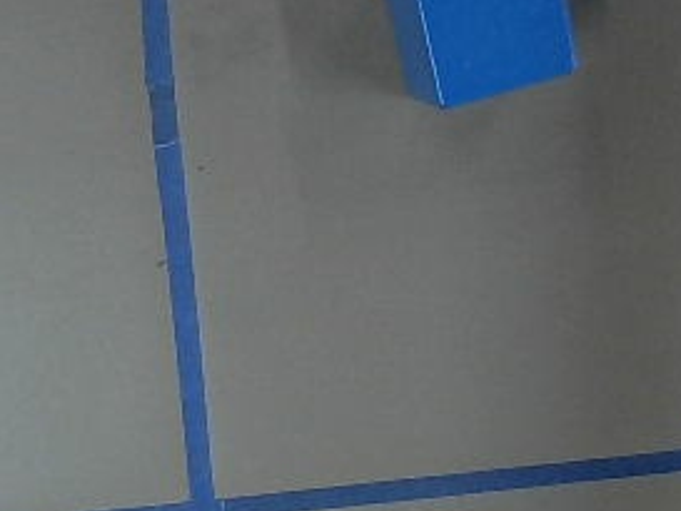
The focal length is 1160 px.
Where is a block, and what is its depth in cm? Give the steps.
Location: (480, 11)
Opposite edges: (398, 40), (566, 0)
Size in pixels = √((566 − 398)² + (40 − 0)²) = 173 px
Physical size ≈ 5.9 cm
Depth = focal length × physical size ÷ size in pixels = 1160 × 5.9 ÷ 173 = 39.6 cm
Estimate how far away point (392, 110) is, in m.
0.45
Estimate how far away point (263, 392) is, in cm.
48.0
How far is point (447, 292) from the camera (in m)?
0.47
